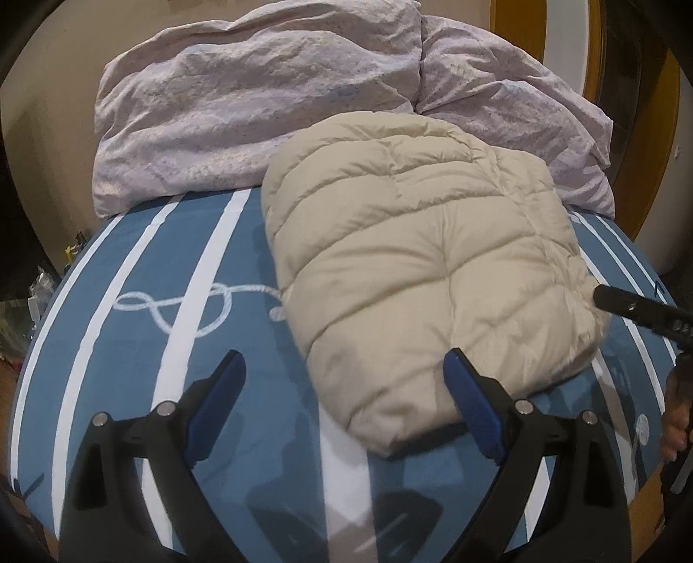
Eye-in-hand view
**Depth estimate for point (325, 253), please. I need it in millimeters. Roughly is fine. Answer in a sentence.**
It's 160 mm away.

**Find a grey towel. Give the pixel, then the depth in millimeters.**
I can't answer that: there isn't a grey towel in the photo.

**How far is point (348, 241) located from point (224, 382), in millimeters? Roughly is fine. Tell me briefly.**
Close to 104 mm.

